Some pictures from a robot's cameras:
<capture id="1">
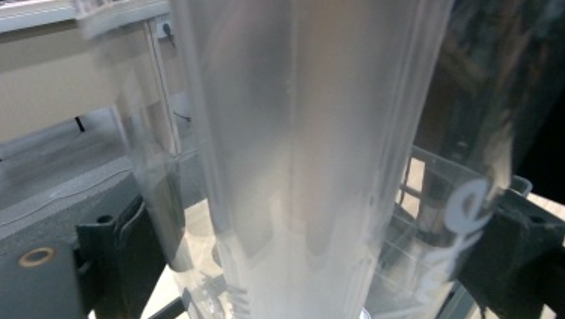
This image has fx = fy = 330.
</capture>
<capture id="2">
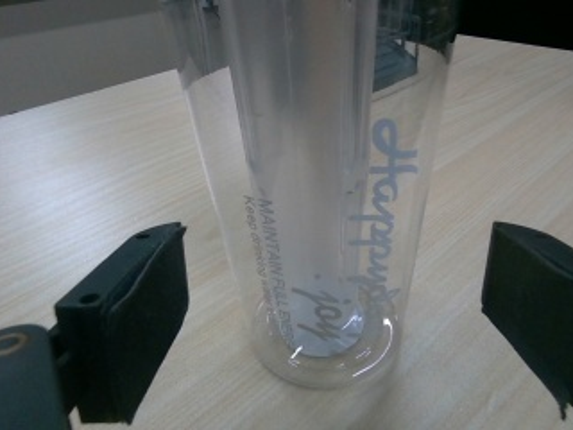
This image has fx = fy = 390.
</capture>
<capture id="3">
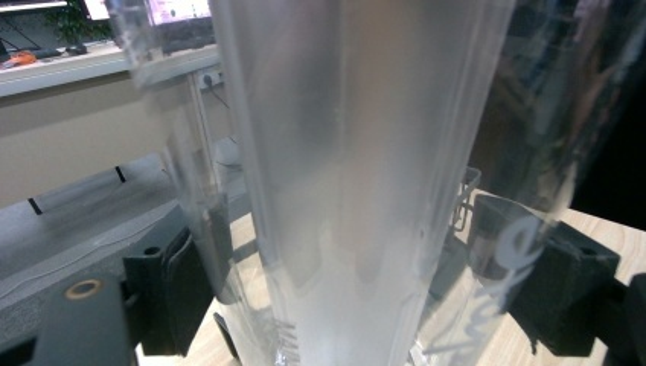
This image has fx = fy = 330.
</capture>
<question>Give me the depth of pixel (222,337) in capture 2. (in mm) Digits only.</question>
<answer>175</answer>
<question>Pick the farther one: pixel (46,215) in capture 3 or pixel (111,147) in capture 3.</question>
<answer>pixel (46,215) in capture 3</answer>
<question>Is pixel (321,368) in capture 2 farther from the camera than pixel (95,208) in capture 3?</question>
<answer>No</answer>
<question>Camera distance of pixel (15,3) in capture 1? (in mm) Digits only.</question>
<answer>1044</answer>
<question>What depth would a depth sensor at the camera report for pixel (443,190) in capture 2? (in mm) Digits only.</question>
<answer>254</answer>
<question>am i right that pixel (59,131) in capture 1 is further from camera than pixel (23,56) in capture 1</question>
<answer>Yes</answer>
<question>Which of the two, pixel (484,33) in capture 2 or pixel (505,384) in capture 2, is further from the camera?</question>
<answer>pixel (484,33) in capture 2</answer>
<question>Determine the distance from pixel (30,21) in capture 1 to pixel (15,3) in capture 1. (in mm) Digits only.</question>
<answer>91</answer>
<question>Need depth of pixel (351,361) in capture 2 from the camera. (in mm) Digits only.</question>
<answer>148</answer>
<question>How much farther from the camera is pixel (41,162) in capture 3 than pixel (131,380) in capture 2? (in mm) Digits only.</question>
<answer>1109</answer>
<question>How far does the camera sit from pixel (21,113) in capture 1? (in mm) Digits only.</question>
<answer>1149</answer>
